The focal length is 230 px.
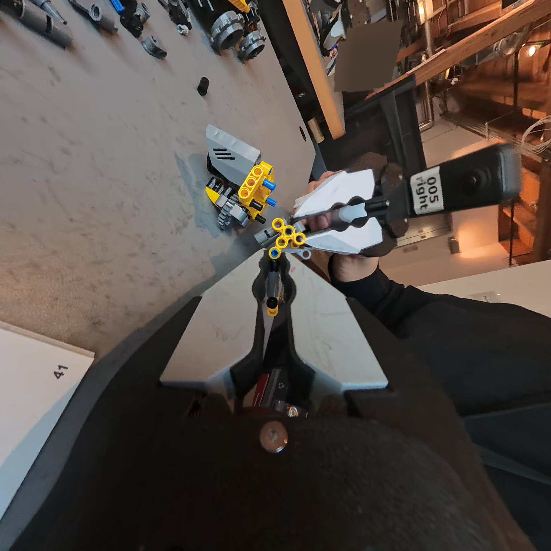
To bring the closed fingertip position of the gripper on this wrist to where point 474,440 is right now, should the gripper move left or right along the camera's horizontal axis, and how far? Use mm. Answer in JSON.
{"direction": "right", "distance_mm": 181}

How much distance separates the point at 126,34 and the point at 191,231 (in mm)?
130

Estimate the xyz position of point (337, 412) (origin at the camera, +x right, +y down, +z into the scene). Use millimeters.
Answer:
(15, 34, 57)

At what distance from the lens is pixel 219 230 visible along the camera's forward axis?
174 mm

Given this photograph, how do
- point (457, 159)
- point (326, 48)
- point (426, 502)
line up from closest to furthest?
1. point (426, 502)
2. point (457, 159)
3. point (326, 48)

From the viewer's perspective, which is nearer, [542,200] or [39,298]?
[39,298]

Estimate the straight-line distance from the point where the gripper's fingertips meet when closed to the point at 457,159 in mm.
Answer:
180

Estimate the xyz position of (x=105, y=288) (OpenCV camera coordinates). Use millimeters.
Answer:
(-72, 5, 98)

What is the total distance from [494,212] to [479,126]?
5.457 feet

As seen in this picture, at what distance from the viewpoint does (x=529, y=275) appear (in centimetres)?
232.1

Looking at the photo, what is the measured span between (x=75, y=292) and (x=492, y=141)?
5.86 metres

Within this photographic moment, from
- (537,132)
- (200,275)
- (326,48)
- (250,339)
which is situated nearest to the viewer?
(250,339)

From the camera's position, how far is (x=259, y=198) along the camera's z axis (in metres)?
0.18

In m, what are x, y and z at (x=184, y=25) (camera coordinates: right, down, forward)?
(-0.079, -0.215, 0.199)

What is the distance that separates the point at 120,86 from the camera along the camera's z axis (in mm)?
132

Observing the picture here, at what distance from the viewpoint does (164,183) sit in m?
0.14

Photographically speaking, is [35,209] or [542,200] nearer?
[35,209]

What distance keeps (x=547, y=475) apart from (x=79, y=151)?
372 millimetres

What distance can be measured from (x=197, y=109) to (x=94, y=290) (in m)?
0.18

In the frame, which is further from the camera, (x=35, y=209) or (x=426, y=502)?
(x=35, y=209)

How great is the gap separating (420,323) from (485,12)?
604.4cm

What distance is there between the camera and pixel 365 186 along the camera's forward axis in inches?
7.78

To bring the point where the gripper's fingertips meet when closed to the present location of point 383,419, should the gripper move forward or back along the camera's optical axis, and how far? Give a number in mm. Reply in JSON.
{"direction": "back", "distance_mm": 96}

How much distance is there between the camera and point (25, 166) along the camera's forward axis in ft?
0.28

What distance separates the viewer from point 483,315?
0.997ft

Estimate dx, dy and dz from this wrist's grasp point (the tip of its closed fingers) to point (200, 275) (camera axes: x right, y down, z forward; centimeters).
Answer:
(-4.7, 1.5, -0.5)

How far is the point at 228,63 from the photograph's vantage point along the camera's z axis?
0.27 m
